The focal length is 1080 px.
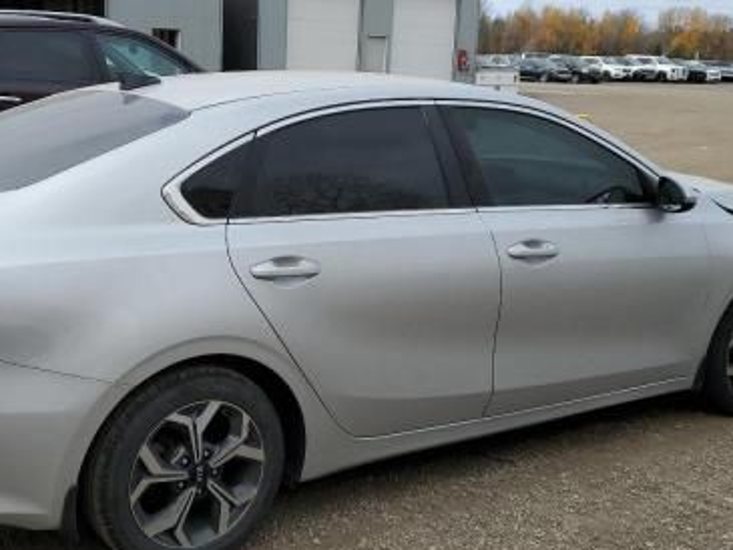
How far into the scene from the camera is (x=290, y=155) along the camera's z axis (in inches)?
147

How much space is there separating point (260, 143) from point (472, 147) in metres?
0.96

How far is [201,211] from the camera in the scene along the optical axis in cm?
346

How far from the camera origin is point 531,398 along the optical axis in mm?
4349

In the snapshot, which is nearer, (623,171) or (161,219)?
(161,219)

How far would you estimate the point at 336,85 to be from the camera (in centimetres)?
407

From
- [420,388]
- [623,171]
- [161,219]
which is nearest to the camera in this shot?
[161,219]

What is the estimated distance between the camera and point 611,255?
4.48 m

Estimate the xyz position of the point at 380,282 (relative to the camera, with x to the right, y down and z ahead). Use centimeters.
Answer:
(5, 2, 376)

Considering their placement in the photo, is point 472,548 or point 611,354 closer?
point 472,548

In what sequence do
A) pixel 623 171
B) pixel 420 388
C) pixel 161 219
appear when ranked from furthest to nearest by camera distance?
1. pixel 623 171
2. pixel 420 388
3. pixel 161 219

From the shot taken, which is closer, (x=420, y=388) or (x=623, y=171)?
(x=420, y=388)

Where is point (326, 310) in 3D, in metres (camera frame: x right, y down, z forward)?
(-0.14, 0.12, 3.62)

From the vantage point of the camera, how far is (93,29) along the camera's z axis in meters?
8.79

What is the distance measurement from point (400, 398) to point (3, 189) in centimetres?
157

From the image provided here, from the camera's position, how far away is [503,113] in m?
4.39

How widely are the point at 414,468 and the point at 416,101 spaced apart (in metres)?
1.49

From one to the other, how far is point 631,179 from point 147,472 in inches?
98.9

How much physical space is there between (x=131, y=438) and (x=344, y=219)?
108 cm

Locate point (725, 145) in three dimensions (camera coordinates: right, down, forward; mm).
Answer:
(6748, -2437, 20841)

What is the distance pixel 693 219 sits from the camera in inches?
191

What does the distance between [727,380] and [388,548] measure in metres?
2.14

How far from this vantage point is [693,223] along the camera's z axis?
4.85 meters
